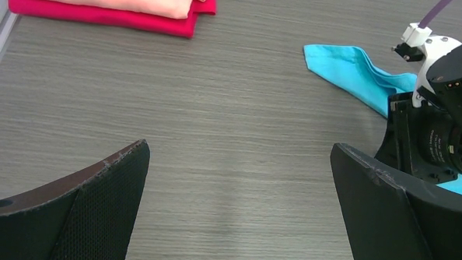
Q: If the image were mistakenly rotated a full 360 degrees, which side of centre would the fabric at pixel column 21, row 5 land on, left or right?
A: Left
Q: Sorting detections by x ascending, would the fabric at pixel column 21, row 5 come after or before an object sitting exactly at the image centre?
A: Before
